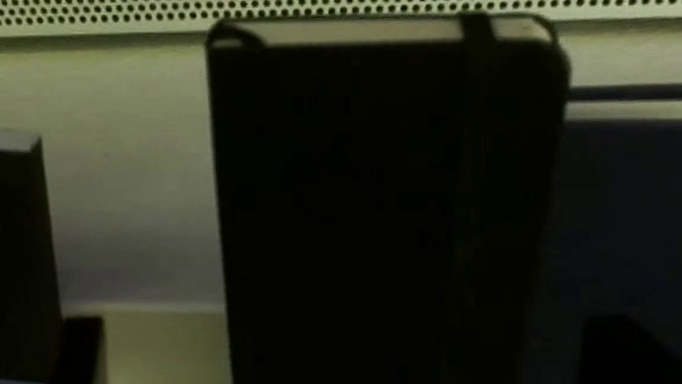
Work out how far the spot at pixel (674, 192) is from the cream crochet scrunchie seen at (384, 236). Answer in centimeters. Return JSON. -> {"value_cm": null}
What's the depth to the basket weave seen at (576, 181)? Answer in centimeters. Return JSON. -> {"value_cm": null}
